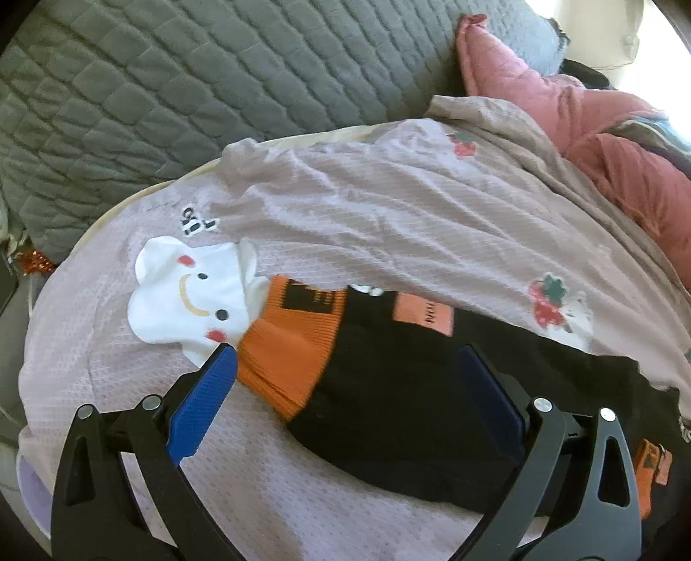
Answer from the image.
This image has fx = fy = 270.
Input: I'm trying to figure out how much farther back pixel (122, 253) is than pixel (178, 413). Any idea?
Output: Relative to the camera, pixel (122, 253) is deeper than pixel (178, 413) by 0.093 metres.
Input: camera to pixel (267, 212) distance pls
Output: The z-distance from the camera to pixel (267, 212) is 0.212 metres.
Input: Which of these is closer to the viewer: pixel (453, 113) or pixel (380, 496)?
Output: Measured from the camera, the closer of pixel (453, 113) and pixel (380, 496) is pixel (380, 496).
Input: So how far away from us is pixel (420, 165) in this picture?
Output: The scene depth at pixel (420, 165) is 0.265 metres.
